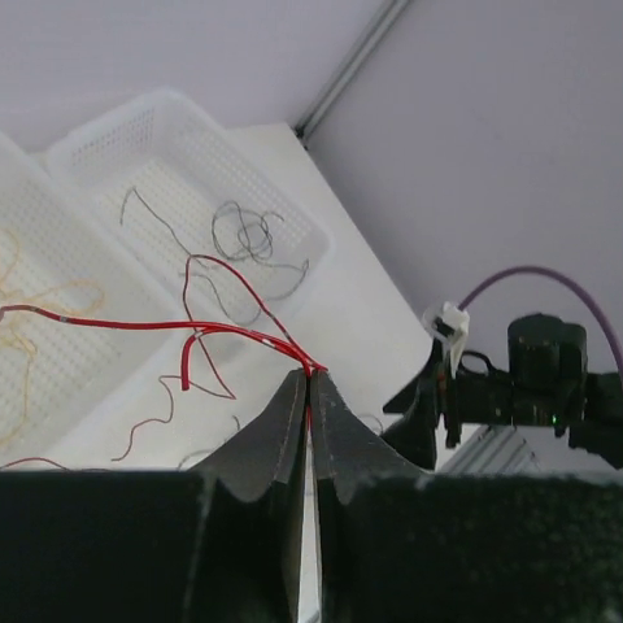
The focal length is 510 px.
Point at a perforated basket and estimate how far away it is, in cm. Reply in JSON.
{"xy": [156, 156], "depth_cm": 79.1}
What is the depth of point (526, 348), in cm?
48.8
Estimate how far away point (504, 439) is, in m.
0.972
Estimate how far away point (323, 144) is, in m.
1.087
